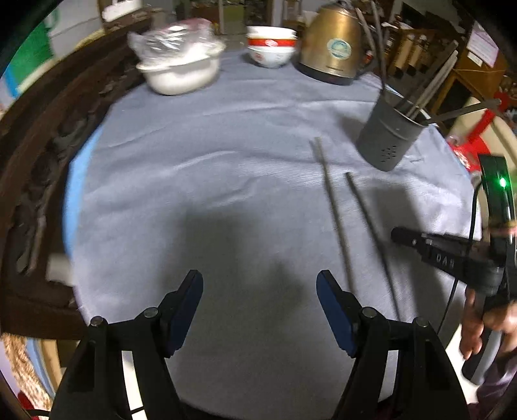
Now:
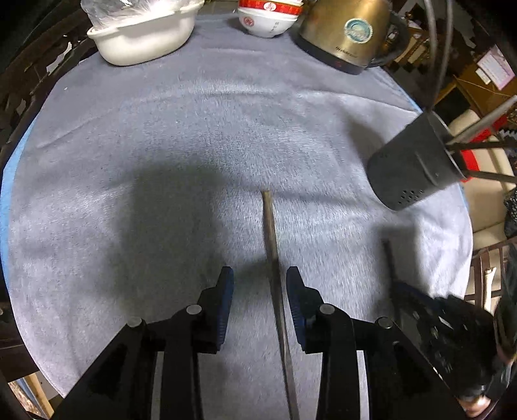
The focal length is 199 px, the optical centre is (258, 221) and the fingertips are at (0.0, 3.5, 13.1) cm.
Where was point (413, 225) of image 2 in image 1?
[404, 181]
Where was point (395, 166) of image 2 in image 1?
[373, 136]
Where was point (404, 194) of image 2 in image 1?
[383, 153]
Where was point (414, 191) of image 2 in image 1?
[389, 148]
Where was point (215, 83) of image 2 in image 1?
[243, 104]
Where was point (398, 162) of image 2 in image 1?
[374, 133]
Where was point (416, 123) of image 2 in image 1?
[376, 103]
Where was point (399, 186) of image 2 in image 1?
[377, 147]
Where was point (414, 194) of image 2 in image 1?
[390, 150]
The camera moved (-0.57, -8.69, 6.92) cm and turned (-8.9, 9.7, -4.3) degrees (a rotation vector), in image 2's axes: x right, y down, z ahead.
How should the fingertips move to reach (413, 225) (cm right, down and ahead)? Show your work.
Same point in image 1: (404, 181)
Lens distortion: too large to triangulate
Depth ≈ 19.0 cm
Right of the camera ≈ 19.1 cm
Down from the camera ≈ 0.5 cm
Offset = (right, down, depth) − fingertips = (19.1, 0.5, 19.0) − (0.0, 3.5, 13.1) = (19.1, -3.0, 5.9) cm
Between the fingers? no
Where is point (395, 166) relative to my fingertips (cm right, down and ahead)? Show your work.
Same point in image 1: (373, 136)
Lens distortion: too large to triangulate
Depth ≈ 15.3 cm
Right of the camera ≈ 13.2 cm
Down from the camera ≈ -5.3 cm
Offset = (right, down, depth) − fingertips = (13.2, -5.3, 15.3) − (0.0, 3.5, 13.1) = (13.2, -8.8, 2.2) cm
Between the fingers? no
